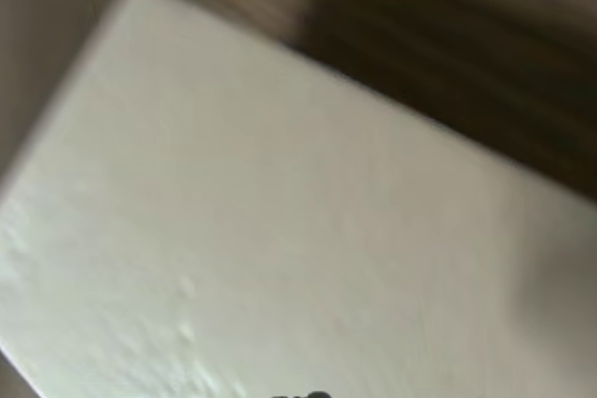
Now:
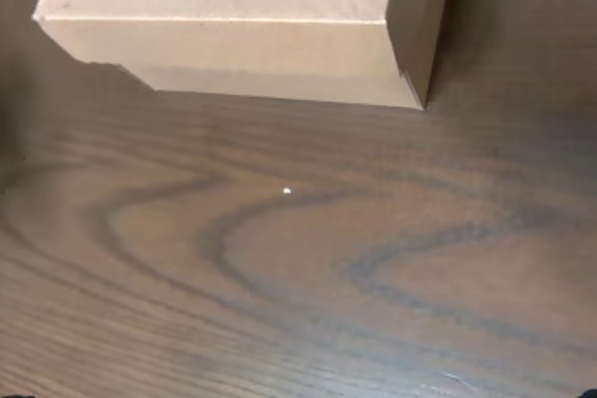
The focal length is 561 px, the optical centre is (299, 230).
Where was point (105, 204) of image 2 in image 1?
hidden
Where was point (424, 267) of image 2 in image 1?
out of view
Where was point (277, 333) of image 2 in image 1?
out of view
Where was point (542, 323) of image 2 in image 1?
out of view
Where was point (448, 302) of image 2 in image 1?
out of view
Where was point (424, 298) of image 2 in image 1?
out of view
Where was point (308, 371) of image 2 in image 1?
out of view
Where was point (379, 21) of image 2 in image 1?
out of view
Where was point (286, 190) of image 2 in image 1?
out of view
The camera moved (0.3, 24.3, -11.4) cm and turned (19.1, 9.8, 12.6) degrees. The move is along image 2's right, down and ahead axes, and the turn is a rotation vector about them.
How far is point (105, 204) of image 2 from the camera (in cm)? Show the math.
In image 1: hidden, so can't triangulate
Depth by eye ≈ 39.3 cm
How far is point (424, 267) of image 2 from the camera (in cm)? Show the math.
In image 1: out of view, so can't triangulate
Depth by eye ≈ 30.3 cm
